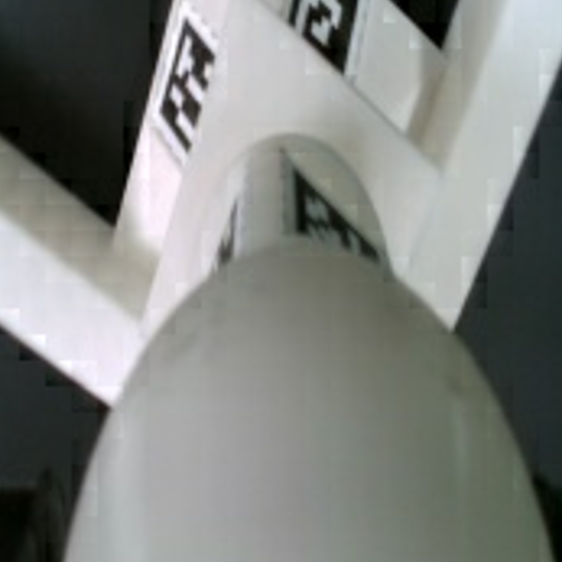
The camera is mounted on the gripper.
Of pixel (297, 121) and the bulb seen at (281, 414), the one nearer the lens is the bulb seen at (281, 414).
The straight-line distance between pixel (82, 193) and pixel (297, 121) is 0.10 m.
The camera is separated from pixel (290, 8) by 0.16 m.
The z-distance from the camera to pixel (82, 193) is 0.18 m.
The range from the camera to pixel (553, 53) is 0.15 m.
